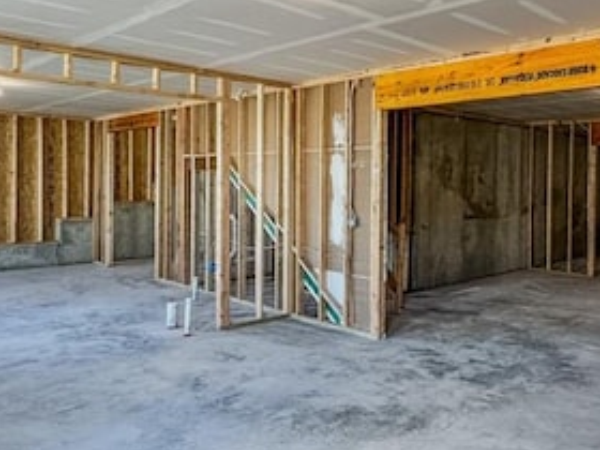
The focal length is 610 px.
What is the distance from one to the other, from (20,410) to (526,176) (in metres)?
8.89

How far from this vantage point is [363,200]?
256 inches

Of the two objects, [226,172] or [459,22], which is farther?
[226,172]

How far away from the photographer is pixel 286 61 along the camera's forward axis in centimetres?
576

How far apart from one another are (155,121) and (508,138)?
599 cm

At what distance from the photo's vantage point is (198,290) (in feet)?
28.7

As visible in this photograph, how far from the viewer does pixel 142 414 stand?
4.25 metres

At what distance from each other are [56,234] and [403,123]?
6.97 metres

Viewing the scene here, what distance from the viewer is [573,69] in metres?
4.58

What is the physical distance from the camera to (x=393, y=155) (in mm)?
8025

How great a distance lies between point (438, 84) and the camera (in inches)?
220

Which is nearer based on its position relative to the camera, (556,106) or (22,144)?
(556,106)

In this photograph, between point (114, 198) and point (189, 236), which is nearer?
point (189, 236)

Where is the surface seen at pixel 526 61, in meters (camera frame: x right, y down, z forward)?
(1.88, -1.37, 4.89)

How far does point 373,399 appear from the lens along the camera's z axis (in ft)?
14.8

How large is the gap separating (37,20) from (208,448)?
332 cm

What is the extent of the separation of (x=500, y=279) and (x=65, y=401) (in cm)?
719

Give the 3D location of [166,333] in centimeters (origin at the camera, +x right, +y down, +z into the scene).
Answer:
(-137, 110, 649)

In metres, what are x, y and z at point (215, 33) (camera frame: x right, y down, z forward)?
(-0.66, -1.53, 4.79)

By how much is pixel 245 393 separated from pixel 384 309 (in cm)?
206

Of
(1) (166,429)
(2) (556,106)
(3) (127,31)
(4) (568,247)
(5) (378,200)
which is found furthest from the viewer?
(4) (568,247)

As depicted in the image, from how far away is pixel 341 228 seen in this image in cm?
669

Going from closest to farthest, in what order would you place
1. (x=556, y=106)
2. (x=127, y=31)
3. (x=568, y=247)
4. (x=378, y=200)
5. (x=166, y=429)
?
(x=166, y=429) < (x=127, y=31) < (x=378, y=200) < (x=556, y=106) < (x=568, y=247)
